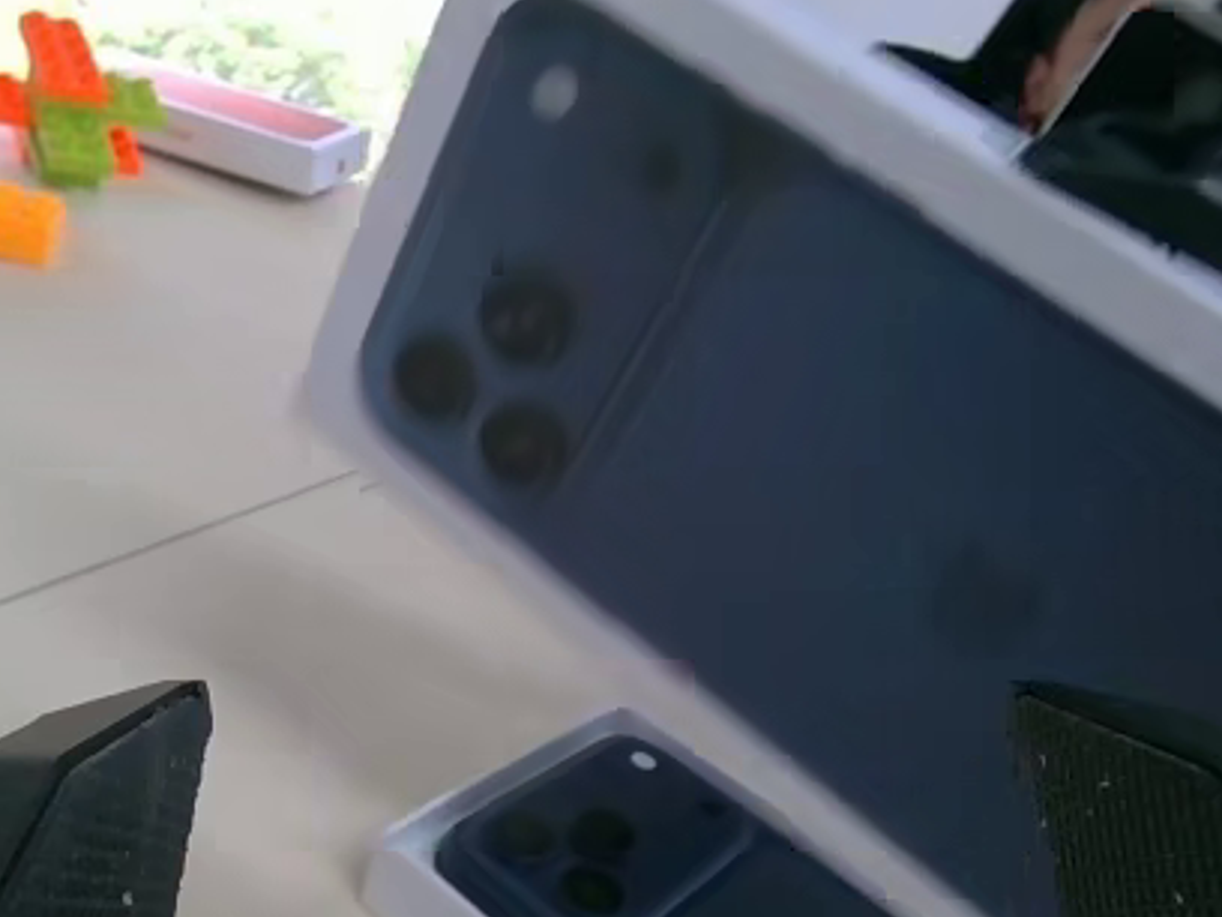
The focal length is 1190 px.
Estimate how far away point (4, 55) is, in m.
0.572
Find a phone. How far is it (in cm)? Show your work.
Pixel: (573, 343)
Opposite edges: (765, 735), (1050, 306)
Span in pixels = √((1050 − 765)² + (735 − 306)²) = 515 px
Physical span ≈ 7.9 cm
Distance = focal length × physical span ÷ span in pixels = 1190 × 7.9 ÷ 515 = 18.3 cm
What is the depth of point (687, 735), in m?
0.207
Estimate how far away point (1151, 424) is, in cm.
15.1
